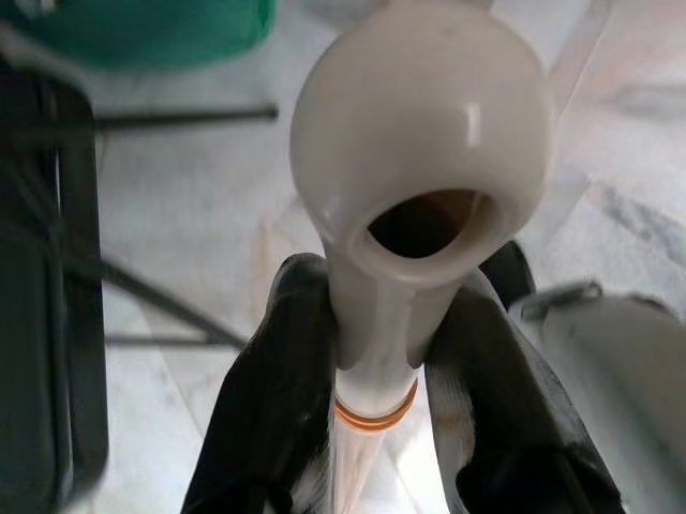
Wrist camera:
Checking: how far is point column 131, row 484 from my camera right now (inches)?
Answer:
Depth: 38.1 in.
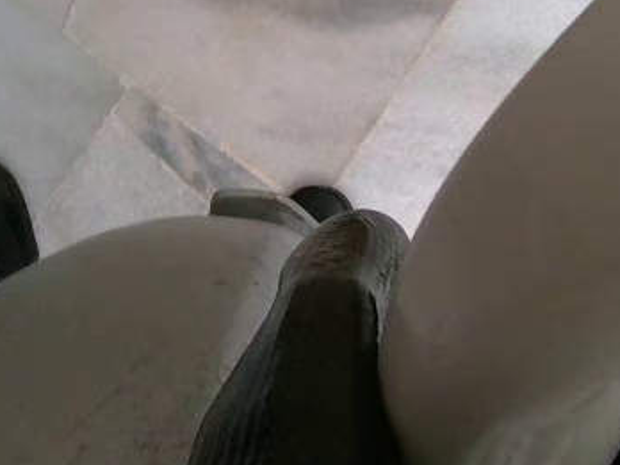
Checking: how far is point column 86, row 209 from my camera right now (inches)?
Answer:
Depth: 26.3 in.
